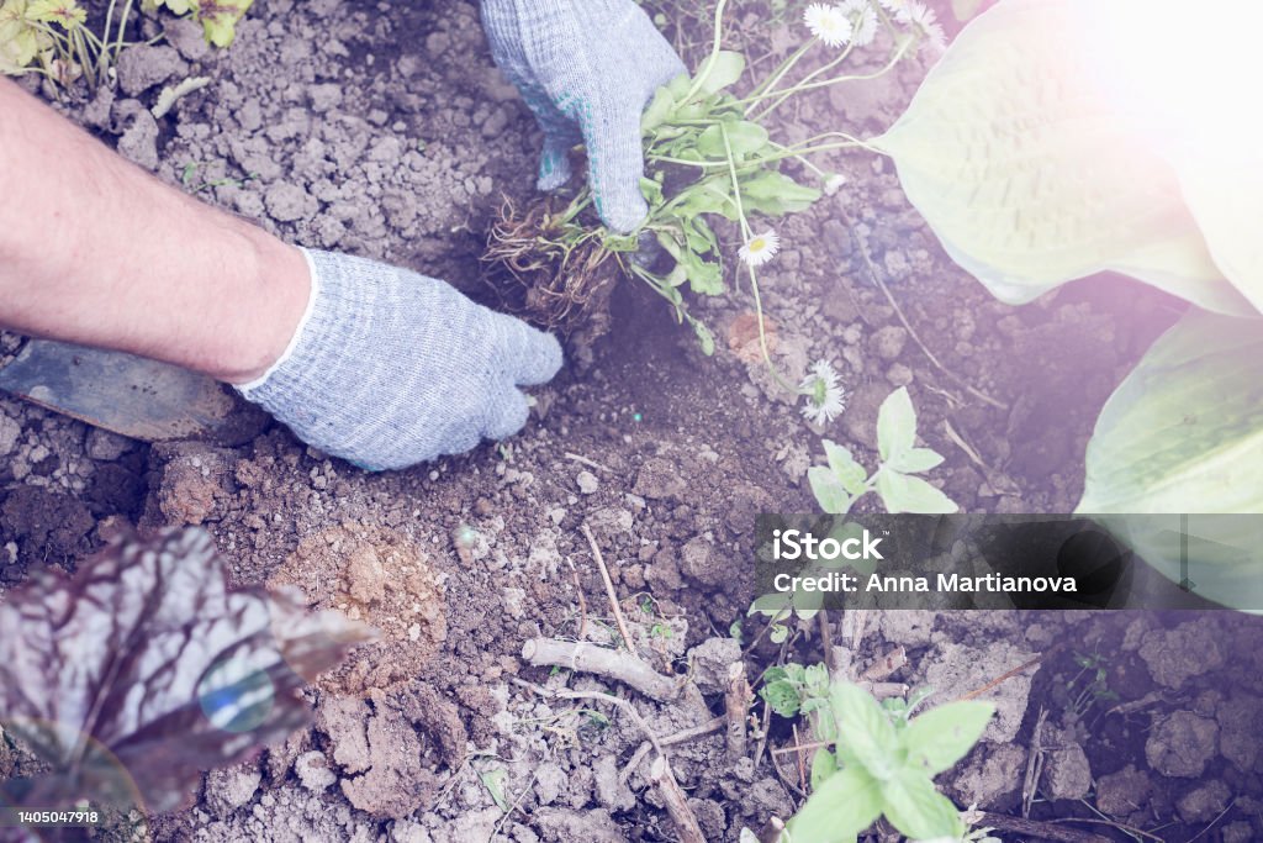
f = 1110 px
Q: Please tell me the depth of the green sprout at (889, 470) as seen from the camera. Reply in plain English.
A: It's 20.6 in away.
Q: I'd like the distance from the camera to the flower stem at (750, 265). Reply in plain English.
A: I'd estimate 23.9 in.
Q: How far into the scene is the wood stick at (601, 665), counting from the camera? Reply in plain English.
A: The wood stick at (601, 665) sits about 22.6 in away.
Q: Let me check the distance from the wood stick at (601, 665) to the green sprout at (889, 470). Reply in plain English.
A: Approximately 7.1 in.
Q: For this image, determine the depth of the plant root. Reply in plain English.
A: Close to 25.6 in.
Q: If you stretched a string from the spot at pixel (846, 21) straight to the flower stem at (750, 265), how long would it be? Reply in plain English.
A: The distance is about 6.3 in.
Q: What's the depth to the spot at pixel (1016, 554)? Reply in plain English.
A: About 24.7 in.
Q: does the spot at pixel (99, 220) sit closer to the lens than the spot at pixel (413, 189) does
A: Yes
